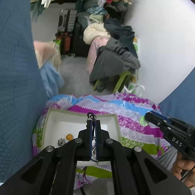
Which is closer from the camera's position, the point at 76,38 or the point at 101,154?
the point at 101,154

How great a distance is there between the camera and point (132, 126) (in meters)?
0.439

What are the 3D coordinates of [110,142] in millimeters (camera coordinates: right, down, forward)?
(12, 40, 76)

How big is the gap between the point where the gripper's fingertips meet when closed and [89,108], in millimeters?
306

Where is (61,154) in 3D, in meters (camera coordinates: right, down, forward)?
(-0.029, 0.047, 0.062)

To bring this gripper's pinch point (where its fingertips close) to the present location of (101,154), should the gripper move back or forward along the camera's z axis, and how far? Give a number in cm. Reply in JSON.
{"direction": "back", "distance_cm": 6.6}

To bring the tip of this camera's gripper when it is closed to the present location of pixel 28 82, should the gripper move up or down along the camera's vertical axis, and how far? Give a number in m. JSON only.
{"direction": "up", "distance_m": 0.079}

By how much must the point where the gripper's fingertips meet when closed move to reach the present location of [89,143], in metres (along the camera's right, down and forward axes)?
(0.000, 0.005, -0.055)

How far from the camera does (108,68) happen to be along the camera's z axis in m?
0.773

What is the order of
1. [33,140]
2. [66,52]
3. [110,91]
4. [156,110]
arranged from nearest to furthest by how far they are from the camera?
[33,140] → [156,110] → [110,91] → [66,52]

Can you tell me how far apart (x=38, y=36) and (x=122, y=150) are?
93.76 inches

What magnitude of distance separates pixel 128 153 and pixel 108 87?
1152 mm

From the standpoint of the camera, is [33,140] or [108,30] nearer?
[33,140]

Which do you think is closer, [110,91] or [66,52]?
[110,91]

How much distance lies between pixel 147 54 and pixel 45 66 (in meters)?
0.905

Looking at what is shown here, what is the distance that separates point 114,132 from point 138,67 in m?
0.626

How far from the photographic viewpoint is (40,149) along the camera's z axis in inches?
7.57

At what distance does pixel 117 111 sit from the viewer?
457mm

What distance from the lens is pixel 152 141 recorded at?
398 mm

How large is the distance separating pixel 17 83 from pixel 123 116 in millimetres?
454

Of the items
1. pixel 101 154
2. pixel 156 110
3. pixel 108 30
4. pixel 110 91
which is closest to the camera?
pixel 101 154

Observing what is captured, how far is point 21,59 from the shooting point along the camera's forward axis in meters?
0.149

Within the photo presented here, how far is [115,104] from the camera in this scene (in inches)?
18.87

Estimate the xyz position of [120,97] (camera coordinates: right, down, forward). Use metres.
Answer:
(0.157, -0.002, 0.609)

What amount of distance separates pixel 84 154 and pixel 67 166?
0.064 feet

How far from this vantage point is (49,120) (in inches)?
11.10

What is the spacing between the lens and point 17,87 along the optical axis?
0.498ft
